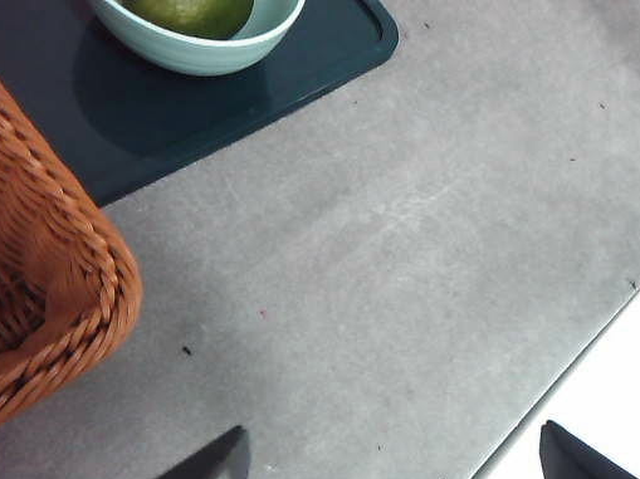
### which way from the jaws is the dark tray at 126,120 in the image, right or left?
left

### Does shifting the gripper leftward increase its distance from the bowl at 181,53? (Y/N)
N

